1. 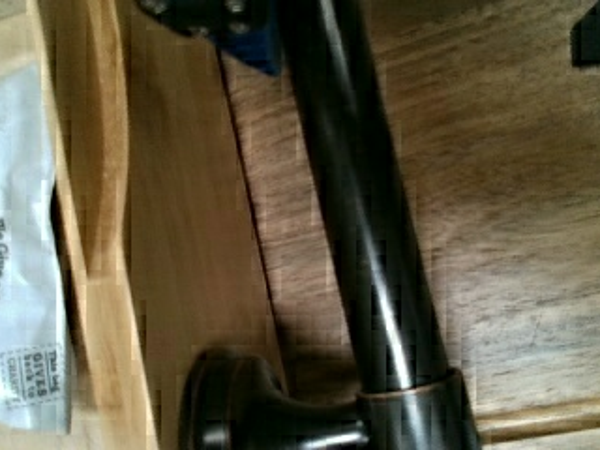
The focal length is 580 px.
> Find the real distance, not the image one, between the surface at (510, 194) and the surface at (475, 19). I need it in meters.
roughly 0.063 meters
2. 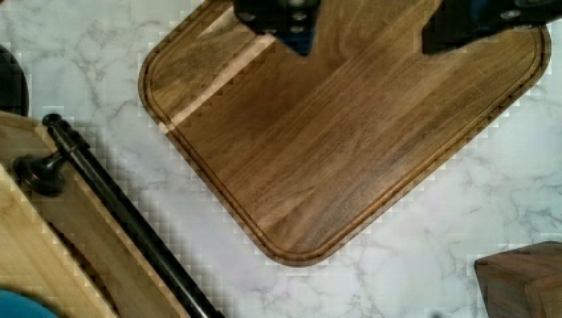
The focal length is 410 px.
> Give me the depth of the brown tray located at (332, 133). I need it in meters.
roughly 0.448 meters
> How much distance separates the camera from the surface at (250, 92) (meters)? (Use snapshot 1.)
roughly 0.222 meters
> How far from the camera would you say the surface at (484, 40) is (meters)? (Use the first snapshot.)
roughly 0.201 meters
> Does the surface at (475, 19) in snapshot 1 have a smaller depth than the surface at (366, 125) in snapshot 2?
yes
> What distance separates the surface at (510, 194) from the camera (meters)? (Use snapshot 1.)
roughly 0.197 meters
